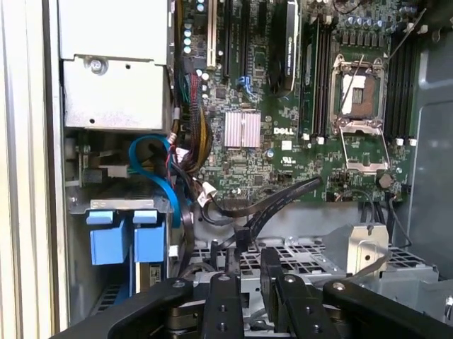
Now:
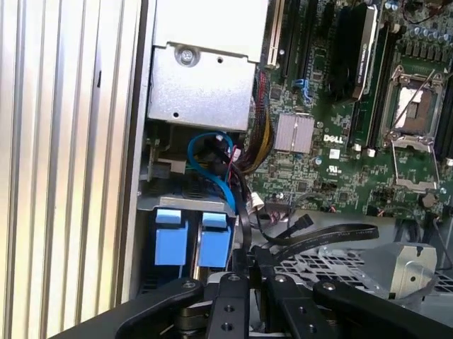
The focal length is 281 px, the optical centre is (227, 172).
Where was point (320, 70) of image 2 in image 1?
[262, 67]
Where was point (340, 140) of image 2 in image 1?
[290, 132]
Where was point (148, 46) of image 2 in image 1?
[56, 60]
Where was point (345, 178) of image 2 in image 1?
[300, 167]
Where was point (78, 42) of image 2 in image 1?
[25, 63]
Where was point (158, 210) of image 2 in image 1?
[91, 213]
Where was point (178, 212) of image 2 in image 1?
[110, 212]
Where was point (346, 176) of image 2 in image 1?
[301, 165]
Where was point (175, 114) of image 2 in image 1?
[92, 121]
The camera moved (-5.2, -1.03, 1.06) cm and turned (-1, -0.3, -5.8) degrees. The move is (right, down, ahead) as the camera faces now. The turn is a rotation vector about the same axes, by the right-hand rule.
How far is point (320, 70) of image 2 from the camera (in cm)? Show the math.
Match in image 1: (262, 67)
Lens distortion: small
With the camera's turn undone = (262, 67) rotated by (1, 0.3, 5.8) degrees = (274, 65)
Disparity in x = 274 - 320 = -46 px
Pixels from centre = 274 - 227 = 47 px
Depth = (focal length × move right - pixels from centre × move ahead) / disparity = (281 × (-5.2) - 47 × 1.06) / (-46) = (-1461.2 - 49.82) / (-46) = -1511.02 / (-46) = 32.8 cm
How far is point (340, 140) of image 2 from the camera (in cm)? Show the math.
Match in image 1: (290, 132)
Lens distortion: small
With the camera's turn undone = (290, 132) rotated by (1, 0.3, 5.8) degrees = (296, 134)
Disparity in x = 296 - 340 = -44 px
Pixels from centre = 296 - 227 = 69 px
Depth = (focal length × move right - pixels from centre × move ahead) / disparity = (281 × (-5.2) - 69 × 1.06) / (-44) = (-1461.2 - 73.14) / (-44) = -1534.34 / (-44) = 34.9 cm
